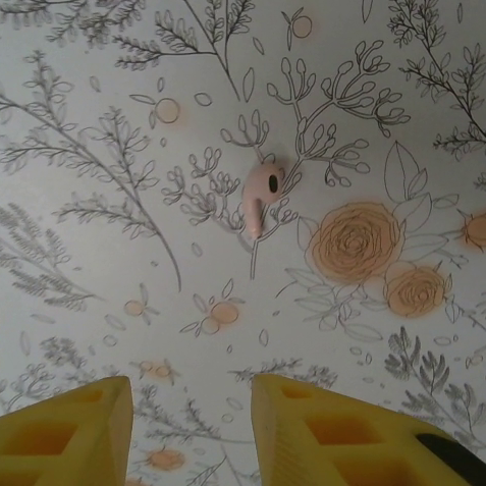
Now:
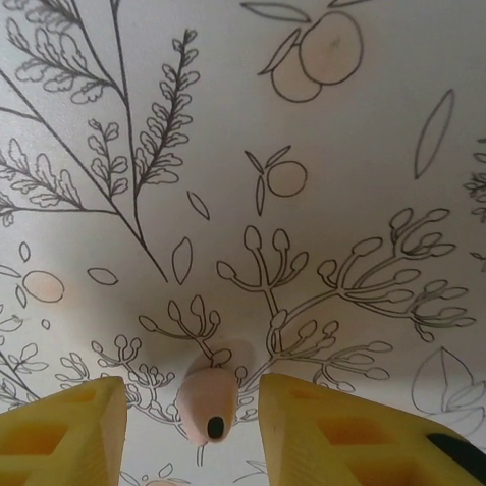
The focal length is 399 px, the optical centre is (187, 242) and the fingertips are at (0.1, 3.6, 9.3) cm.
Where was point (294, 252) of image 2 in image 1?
[308, 74]
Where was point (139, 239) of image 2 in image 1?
[226, 71]
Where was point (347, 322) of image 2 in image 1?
[341, 124]
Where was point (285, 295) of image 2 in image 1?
[305, 106]
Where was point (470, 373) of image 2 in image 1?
[415, 162]
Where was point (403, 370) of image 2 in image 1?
[377, 163]
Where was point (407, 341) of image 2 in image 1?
[375, 138]
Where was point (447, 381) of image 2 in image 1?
[404, 171]
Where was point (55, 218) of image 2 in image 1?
[182, 59]
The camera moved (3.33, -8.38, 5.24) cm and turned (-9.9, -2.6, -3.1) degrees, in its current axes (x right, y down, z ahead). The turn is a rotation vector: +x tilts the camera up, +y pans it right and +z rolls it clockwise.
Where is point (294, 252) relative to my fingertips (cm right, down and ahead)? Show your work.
Match in image 1: (308, 74)
Lens distortion: small
With the camera's turn undone = (308, 74) rotated by (9.9, 2.6, 3.1) degrees = (353, -10)
Shift in y = -10 - 252 = -262 px
Pixels from centre = -10 - 242 = -252 px
Depth = (focal length * move down - pixels from centre * move ahead) / shift = (399 * (-8.38) - (-252) * 5.24) / (-262) = (-3343.62 - (-1320.48)) / (-262) = -2023.14 / (-262) = 7.7 cm
Right of the camera = (x - centre x) * depth / focal length = (294 - 187) * 7.7 / 399 = 2.1 cm
Down from the camera = (y - centre y) * depth / focal length = (252 - 242) * 7.7 / 399 = 0.2 cm
Offset = (right, down, depth) - fingertips = (2.1, 0.2, 7.7) - (0.1, 3.6, 9.3) = (2.0, -3.4, -1.6) cm
If I closed now, would that point be between the fingertips? no
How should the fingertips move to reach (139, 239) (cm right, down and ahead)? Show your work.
Match in image 1: (226, 71)
Lens distortion: small
With the camera's turn undone = (226, 71) rotated by (9.9, 2.6, 3.1) degrees = (261, -16)
Shift in y = -16 - 239 = -255 px
Pixels from centre = -16 - 242 = -258 px
Depth = (focal length * move down - pixels from centre * move ahead) / shift = (399 * (-8.38) - (-258) * 5.24) / (-255) = (-3343.62 - (-1351.92)) / (-255) = -1991.7 / (-255) = 7.8 cm
Right of the camera = (x - centre x) * depth / focal length = (139 - 187) * 7.8 / 399 = -0.9 cm
Down from the camera = (y - centre y) * depth / focal length = (239 - 242) * 7.8 / 399 = -0.1 cm
Offset = (right, down, depth) - fingertips = (-0.9, -0.1, 7.8) - (0.1, 3.6, 9.3) = (-1.0, -3.7, -1.5) cm
If I closed now, would that point be between the fingertips? no
